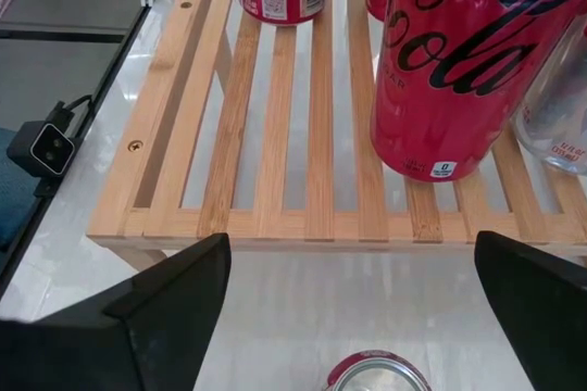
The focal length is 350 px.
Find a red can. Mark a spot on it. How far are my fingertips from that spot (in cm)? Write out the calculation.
Where the fingertips would meet: at (356, 254), depth ≈ 10.9 cm
Red can: at (377, 374), depth ≈ 18.6 cm
Ahead = object depth - fingertip depth = 18.6 - 10.9 = 7.7 cm
Right of the fingertips ≈ 1.9 cm
Down from the fingertips ≈ 7.7 cm
Straight-line distance = sqrt(ahead^2 + right^2 + down^2) = sqrt(7.7^2 + 1.9^2 + 7.7^2) = 11.1 cm
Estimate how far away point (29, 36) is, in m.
1.657
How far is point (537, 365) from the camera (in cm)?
8.3
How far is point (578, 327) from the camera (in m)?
0.071
